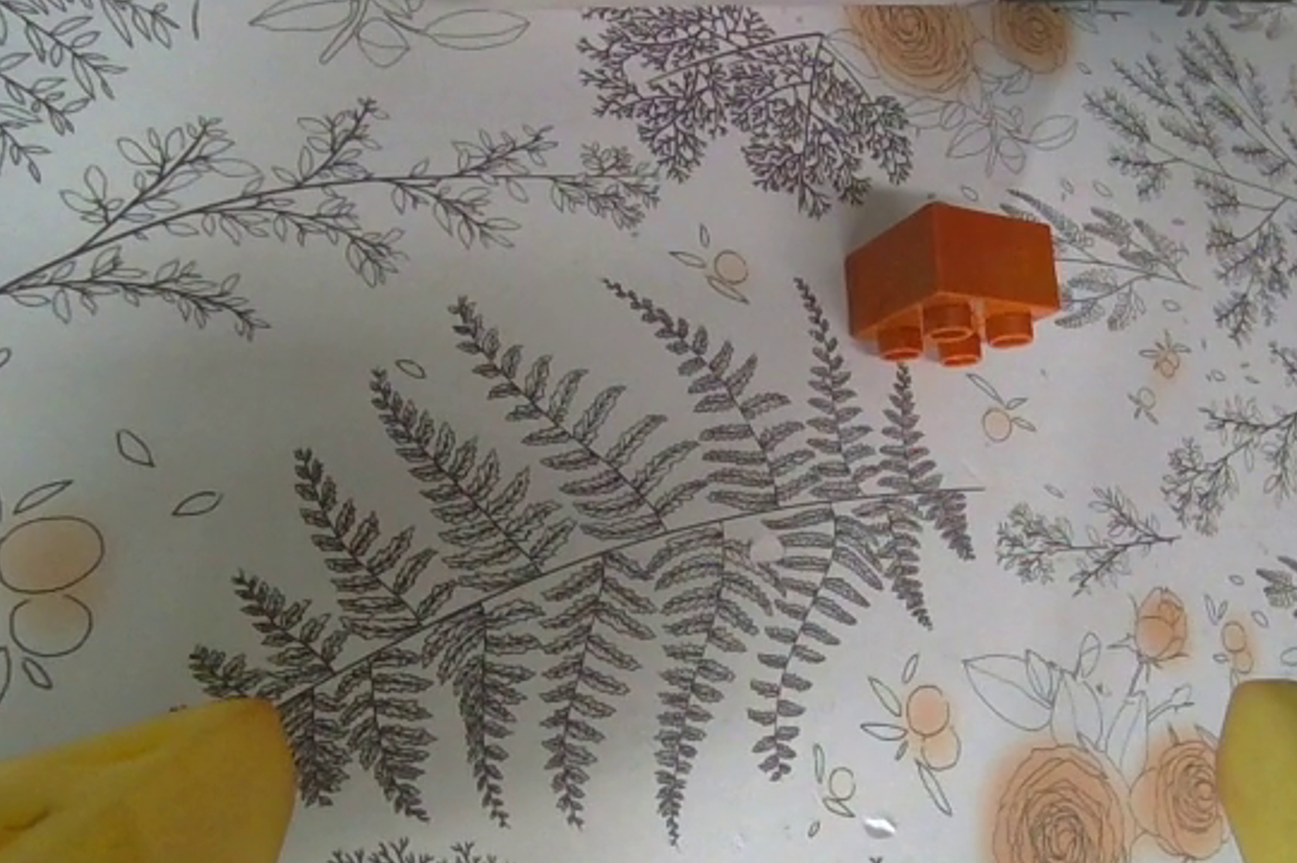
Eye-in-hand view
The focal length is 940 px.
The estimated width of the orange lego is 1.7 inches.
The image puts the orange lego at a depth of 7.1 inches.
